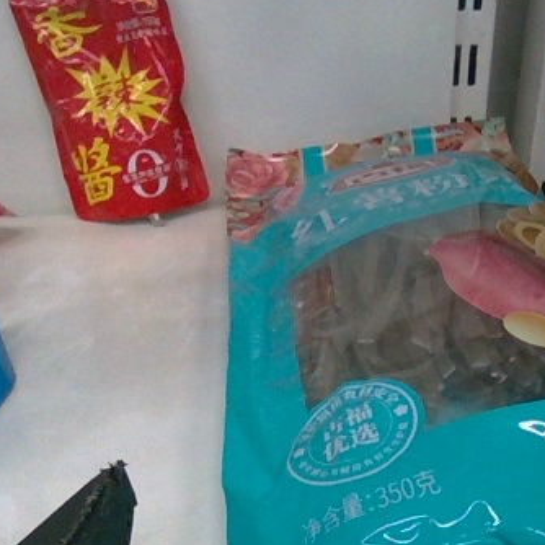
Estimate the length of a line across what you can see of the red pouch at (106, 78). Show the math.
Real size ≈ 9.1 cm
Edges: (44, 99), (182, 55)
Size in the image = √((182 - 44)² + (99 - 55)²) = 145 px
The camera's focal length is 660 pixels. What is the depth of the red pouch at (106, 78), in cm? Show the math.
Distance from the camera = focal length × real size / size in the image = 660 × 9.1 / 145 = 41.4 cm
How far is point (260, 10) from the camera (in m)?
0.416
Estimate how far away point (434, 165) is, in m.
0.379
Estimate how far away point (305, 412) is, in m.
0.216
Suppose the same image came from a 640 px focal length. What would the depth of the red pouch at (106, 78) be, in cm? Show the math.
Distance from the camera = focal length × real size / size in the image = 640 × 9.1 / 145 = 40.2 cm
